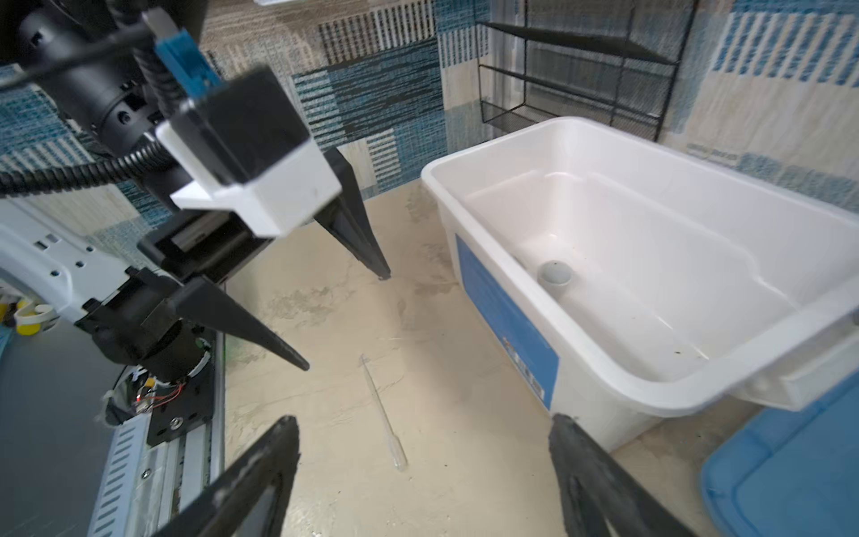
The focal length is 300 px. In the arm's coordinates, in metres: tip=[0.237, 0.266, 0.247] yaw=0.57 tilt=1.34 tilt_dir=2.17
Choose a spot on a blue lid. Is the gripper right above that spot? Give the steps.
Blue lid: at (780, 479)
Going straight down, the gripper lands: below the image
Offset right in the image ≈ 0.268 m
Offset up in the image ≈ 0.038 m
Image right, in the arm's axes = (cos(yaw), sin(yaw)) = (cos(0.57), sin(0.57)) = (0.842, 0.540)
Image up, in the arm's axes = (-sin(yaw), cos(yaw)) = (-0.540, 0.842)
Move = offset right × image right + offset up × image up = 0.268 × (0.842, 0.540) + 0.038 × (-0.540, 0.842) = (0.205, 0.177) m
Goal = tip + move = (0.237, 0.266) + (0.205, 0.177) = (0.442, 0.443) m
Distance to move = √(0.205² + 0.177²) = 0.271 m
Lined up (within 0.02 m)? 0.271 ≥ 0.02, so no
